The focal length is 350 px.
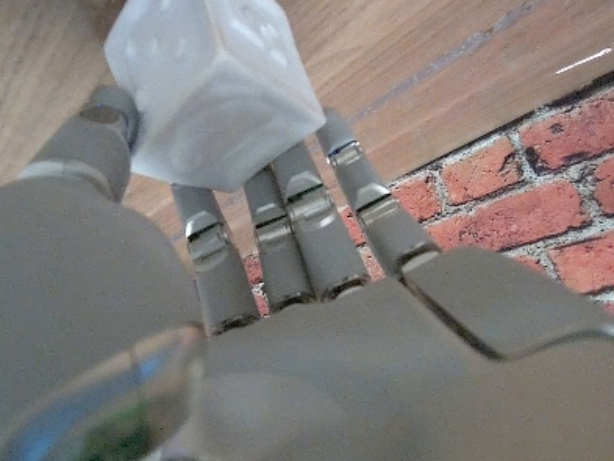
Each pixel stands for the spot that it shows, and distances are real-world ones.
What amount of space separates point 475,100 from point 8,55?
1.246 ft

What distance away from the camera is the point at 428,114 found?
35.8 centimetres

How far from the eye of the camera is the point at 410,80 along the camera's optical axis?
0.903 ft

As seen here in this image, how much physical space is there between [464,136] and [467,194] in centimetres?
7.8

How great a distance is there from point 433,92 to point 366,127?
0.058 metres

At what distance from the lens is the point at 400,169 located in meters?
0.512

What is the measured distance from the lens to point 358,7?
182 mm

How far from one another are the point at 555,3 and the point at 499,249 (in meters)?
0.300

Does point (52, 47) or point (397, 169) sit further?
point (397, 169)

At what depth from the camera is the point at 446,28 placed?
0.760ft

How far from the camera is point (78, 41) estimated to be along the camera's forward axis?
13.0cm

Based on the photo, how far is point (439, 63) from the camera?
27.0 cm

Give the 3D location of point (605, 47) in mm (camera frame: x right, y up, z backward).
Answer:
(272, 157, -369)

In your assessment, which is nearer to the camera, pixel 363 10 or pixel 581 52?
pixel 363 10

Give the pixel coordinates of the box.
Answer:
(211, 69)

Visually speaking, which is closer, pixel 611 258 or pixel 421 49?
pixel 421 49

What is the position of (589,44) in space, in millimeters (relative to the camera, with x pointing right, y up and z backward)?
(244, 151, -347)

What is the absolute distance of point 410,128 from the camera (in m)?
0.370
